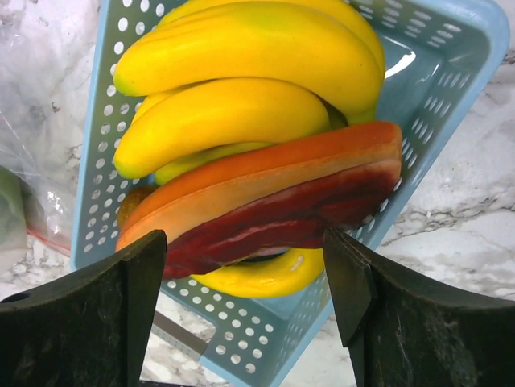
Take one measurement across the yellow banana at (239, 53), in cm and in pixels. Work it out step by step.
True size ≈ 13.3 cm
Edge pixels: (139, 40), (381, 72)
Size in pixels = √((381 − 139)² + (72 − 40)²) = 244 px
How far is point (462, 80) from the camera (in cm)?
15.6
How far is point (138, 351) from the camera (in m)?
0.112
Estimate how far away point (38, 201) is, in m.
0.400
